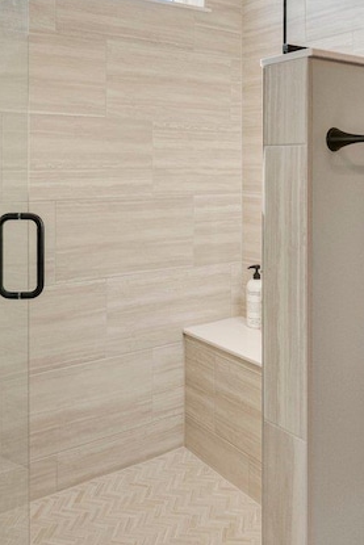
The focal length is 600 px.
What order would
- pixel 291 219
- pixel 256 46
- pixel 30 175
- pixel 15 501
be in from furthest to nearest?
pixel 256 46 > pixel 30 175 > pixel 15 501 > pixel 291 219

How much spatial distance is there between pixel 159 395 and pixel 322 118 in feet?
5.24

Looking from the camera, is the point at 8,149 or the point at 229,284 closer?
the point at 8,149

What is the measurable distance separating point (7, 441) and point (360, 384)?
33.1 inches

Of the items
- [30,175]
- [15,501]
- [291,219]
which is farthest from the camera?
[30,175]

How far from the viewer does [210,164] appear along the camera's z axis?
2.52 meters

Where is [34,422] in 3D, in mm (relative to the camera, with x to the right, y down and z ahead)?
(-507, 491, 2246)

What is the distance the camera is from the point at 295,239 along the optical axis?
1.26 m

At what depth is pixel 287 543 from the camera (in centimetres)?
140

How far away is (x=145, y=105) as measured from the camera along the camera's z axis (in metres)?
2.28

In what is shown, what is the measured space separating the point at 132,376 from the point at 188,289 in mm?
401

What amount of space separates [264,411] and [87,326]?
1.03 m

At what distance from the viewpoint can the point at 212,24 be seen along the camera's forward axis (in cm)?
242

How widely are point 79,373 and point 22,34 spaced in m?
1.26

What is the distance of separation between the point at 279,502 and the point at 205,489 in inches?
40.4

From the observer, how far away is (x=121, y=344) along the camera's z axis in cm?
240

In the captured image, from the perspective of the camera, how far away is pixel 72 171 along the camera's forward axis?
215 centimetres

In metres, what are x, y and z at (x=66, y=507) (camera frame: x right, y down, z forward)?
(-0.39, 0.77, 2.28)

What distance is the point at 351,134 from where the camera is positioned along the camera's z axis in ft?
4.14

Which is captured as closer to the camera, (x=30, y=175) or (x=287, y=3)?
(x=287, y=3)

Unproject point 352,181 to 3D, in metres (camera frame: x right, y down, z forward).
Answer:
(0.38, -0.20, 1.31)

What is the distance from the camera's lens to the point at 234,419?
2.35 m

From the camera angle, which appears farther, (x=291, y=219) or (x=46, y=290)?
(x=46, y=290)
